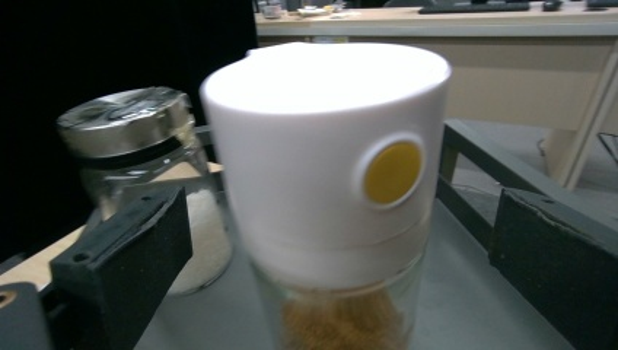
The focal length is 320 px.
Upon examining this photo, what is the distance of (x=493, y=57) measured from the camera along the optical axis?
4.681 ft

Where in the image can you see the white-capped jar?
(328,175)

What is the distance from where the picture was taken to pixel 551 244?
7.6cm

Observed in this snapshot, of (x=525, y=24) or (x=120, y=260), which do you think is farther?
(x=525, y=24)

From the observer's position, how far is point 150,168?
0.515 feet

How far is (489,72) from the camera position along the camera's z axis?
146.0 cm

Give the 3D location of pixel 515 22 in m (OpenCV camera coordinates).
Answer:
(0.875, -0.649, 1.324)

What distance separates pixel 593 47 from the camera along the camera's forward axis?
1288 millimetres

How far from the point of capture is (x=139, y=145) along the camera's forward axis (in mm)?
149

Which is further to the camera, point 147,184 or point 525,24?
point 525,24

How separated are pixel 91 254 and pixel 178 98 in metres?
0.122

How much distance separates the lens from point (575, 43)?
130.2 centimetres

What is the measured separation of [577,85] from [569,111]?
0.119 meters

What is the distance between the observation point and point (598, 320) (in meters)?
0.068

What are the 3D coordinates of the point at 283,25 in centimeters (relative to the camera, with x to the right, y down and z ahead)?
(-12.4, -76.9, 160.8)

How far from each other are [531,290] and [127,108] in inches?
7.04

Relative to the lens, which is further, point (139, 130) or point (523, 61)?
point (523, 61)

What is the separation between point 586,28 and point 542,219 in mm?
1693
